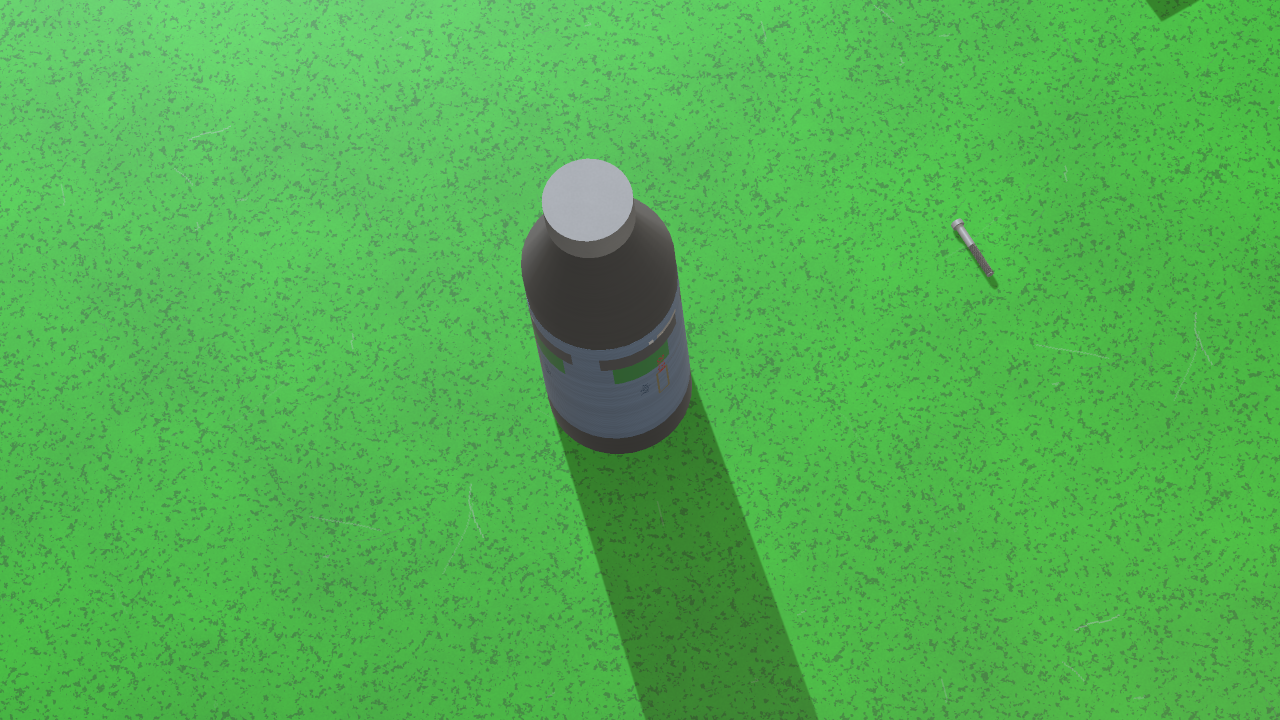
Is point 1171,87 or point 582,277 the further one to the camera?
point 1171,87

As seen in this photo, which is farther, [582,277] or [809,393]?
[809,393]

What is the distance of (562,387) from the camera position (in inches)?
57.45

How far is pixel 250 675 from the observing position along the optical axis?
1475 millimetres

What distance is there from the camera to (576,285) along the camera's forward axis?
54.62 inches

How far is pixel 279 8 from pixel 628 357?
0.244 meters

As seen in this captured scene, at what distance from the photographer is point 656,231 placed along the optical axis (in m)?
1.401

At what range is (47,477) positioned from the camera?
59.46 inches

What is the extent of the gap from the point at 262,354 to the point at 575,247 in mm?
198

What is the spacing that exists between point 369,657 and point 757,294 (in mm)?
194

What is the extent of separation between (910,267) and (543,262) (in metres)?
0.183

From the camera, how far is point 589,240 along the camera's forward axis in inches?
53.60

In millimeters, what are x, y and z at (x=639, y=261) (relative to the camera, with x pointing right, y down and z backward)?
(0, -33, -1389)

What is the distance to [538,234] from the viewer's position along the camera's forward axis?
1.397 meters

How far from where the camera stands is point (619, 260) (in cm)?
138.2

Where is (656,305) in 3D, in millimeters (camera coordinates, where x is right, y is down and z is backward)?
(6, -18, -1403)
